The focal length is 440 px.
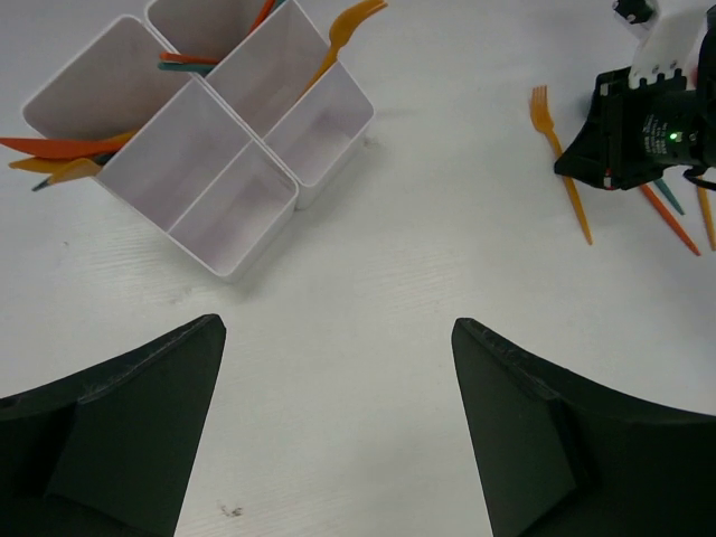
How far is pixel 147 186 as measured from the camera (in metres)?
0.34

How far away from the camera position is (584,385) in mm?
87

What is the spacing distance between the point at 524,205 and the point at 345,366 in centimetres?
24.9

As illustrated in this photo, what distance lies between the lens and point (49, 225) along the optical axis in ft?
1.21

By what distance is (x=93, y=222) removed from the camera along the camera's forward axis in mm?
375

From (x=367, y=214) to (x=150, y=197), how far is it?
0.629 feet

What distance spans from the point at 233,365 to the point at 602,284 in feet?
1.25

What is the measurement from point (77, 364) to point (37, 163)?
188mm

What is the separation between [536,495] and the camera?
8.4cm

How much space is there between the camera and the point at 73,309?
1.190 ft

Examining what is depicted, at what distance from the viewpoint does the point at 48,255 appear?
36.5 cm

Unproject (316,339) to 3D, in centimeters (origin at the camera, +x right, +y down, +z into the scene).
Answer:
(-3.4, 5.8, 39.6)

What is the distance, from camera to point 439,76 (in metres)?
0.46

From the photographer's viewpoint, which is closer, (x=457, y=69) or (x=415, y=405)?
(x=415, y=405)

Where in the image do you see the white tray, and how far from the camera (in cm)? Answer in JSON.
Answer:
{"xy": [213, 157], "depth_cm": 39.5}

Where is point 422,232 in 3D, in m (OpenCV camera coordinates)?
(0.067, -0.042, 0.429)

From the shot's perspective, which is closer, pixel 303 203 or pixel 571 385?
pixel 571 385

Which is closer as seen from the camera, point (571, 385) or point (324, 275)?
point (571, 385)
